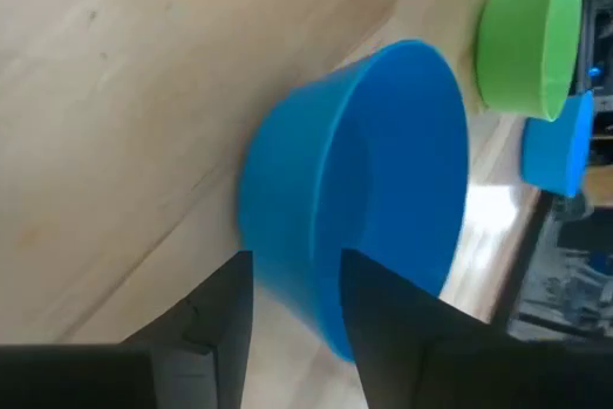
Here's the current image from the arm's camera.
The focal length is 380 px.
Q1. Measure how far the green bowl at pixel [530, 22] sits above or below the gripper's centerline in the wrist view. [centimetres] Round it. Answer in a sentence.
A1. I'd say 8 cm up.

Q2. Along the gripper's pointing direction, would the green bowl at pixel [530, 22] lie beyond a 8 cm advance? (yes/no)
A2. yes

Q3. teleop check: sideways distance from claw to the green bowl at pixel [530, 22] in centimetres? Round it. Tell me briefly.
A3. About 17 cm right.

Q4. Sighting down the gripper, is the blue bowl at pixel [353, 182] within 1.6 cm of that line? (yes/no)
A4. no

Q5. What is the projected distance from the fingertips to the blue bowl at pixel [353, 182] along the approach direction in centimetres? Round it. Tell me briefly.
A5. Still 8 cm.

